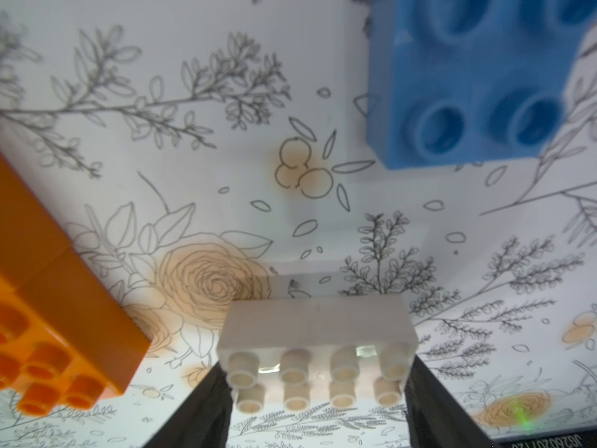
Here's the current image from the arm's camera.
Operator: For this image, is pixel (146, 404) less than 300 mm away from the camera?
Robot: yes
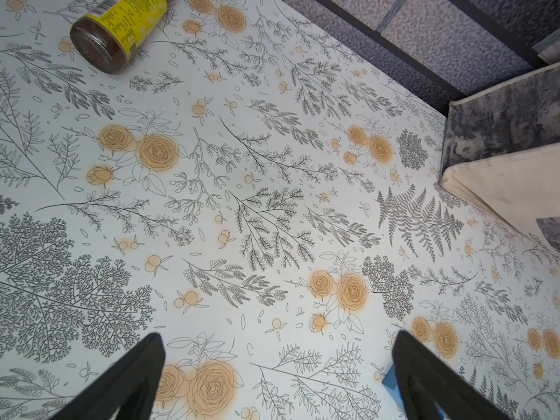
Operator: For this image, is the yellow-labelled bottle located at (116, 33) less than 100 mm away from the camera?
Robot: no
